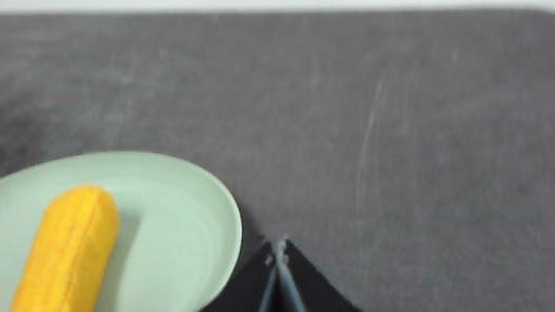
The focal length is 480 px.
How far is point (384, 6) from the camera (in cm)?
73.3
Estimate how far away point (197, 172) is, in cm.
33.3
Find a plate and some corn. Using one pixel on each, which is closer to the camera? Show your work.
Plate: pixel (185, 225), depth ≈ 31.6 cm
Corn: pixel (64, 270), depth ≈ 24.2 cm
Depths: 24.2 < 31.6
Answer: corn
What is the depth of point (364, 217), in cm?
32.6
